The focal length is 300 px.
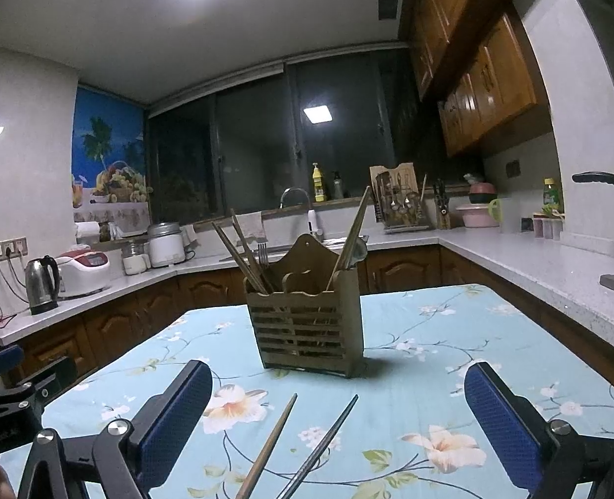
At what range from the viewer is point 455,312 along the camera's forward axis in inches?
20.02

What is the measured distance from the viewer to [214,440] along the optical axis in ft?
0.858

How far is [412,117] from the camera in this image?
193.8 cm

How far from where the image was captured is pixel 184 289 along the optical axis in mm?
1651

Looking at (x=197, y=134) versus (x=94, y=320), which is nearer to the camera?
(x=94, y=320)

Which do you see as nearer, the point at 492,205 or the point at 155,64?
the point at 492,205

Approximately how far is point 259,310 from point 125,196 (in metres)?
2.237

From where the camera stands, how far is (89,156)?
5.595 feet

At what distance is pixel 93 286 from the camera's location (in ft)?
3.832

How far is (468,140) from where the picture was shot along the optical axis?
137.2 cm

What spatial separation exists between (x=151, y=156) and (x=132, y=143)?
9.62 inches

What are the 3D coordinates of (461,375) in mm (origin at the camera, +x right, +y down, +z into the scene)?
(181, 148, 304)

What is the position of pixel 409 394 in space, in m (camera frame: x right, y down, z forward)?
(0.112, 0.159, 0.295)

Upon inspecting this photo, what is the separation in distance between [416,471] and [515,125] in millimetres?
1284

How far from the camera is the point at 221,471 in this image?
0.700 ft

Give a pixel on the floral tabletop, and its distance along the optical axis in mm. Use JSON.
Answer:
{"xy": [428, 331], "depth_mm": 453}

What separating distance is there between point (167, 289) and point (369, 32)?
7.130ft

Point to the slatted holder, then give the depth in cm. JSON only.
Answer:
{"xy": [306, 326], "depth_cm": 38.3}

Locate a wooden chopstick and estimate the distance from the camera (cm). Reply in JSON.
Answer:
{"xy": [254, 474], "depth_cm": 20.8}
